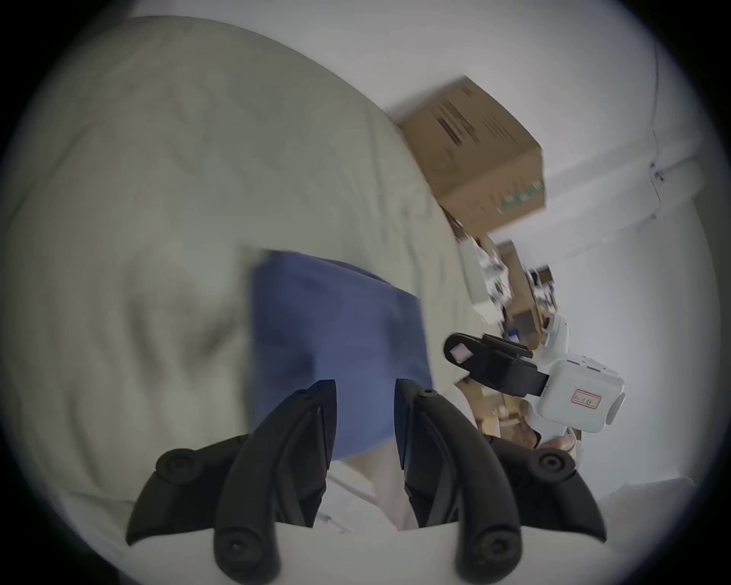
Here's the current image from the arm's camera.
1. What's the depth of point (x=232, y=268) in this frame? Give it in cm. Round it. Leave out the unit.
16
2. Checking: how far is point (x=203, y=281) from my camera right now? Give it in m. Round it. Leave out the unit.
0.14
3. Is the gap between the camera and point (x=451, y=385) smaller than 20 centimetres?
No.
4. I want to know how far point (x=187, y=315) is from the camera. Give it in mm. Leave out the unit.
124
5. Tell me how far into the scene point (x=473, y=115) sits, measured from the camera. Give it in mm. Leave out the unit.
666
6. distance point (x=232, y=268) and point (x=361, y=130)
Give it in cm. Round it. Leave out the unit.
56
